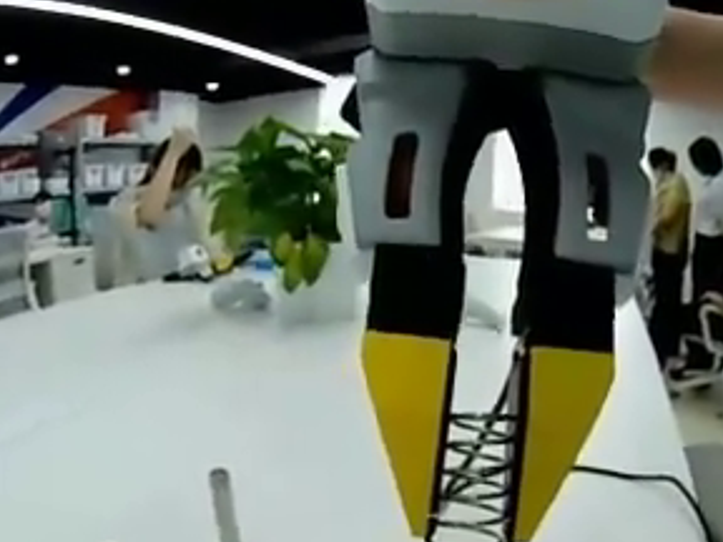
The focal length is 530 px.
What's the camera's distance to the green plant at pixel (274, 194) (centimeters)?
78.5 cm.
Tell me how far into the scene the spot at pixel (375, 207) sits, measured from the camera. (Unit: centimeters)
13.1 cm.
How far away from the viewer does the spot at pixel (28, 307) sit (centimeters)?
273.9 cm.
